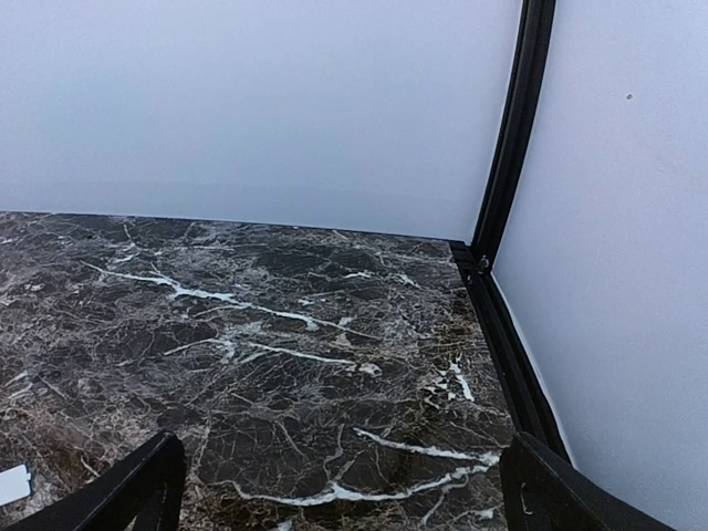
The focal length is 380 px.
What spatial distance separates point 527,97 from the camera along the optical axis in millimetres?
375

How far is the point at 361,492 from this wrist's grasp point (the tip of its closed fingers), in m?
0.129

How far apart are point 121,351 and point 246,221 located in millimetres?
265

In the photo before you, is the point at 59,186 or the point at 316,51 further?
the point at 59,186

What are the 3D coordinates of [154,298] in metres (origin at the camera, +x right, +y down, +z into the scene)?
(-0.176, 0.029, 0.321)

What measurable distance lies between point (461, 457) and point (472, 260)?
272 millimetres

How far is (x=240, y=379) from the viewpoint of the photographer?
0.258 meters

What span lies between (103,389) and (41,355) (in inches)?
3.12

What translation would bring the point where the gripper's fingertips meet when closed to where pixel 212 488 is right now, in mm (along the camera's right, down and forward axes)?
(-76, 77, 92)

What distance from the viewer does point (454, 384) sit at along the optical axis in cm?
27.1

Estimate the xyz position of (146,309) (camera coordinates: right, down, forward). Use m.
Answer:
(-0.176, 0.038, 0.307)

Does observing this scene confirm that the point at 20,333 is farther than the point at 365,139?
No

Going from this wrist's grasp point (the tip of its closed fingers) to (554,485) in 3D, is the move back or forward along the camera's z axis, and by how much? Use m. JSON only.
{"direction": "back", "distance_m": 0.028}

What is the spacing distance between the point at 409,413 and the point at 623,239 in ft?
0.668

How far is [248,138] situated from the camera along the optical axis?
43.3 centimetres

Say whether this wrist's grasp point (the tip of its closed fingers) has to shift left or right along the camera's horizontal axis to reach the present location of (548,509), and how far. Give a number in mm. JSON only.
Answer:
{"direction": "right", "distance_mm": 47}

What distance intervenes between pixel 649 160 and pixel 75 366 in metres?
0.456

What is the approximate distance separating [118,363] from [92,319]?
0.221 feet

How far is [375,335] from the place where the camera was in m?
0.311

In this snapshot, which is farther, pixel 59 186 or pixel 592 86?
pixel 59 186

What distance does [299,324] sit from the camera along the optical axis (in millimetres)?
314

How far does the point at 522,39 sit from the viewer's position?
34.6 cm

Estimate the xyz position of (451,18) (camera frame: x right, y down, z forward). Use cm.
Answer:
(12.1, -27.8, 35.1)

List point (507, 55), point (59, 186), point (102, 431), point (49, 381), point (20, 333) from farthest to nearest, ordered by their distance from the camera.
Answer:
point (59, 186) > point (507, 55) > point (20, 333) > point (49, 381) > point (102, 431)

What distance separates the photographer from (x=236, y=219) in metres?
0.489

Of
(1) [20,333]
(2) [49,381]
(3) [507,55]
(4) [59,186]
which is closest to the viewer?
(2) [49,381]

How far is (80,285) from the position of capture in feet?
1.054
